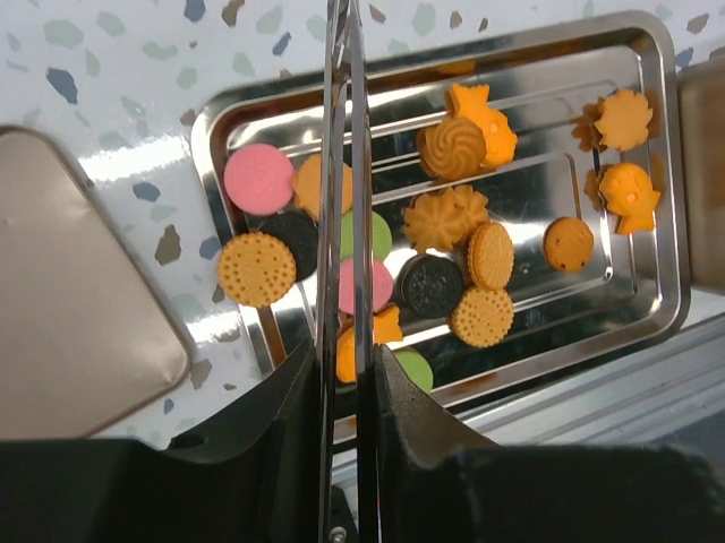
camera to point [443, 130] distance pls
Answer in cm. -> 28.7 centimetres
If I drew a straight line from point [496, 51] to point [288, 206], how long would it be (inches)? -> 6.9 inches
